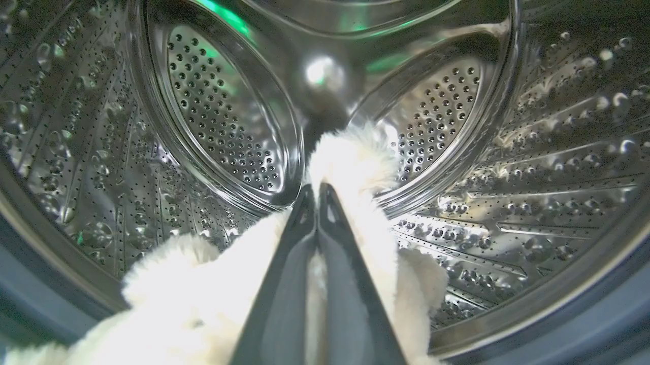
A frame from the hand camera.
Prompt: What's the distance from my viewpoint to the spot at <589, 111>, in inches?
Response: 8.9

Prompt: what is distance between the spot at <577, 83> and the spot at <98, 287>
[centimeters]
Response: 44.3

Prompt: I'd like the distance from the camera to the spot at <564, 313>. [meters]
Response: 0.117

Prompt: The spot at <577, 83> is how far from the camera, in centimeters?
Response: 24.2

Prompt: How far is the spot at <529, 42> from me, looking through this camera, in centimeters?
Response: 29.8

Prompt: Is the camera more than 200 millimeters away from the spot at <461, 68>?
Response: Yes

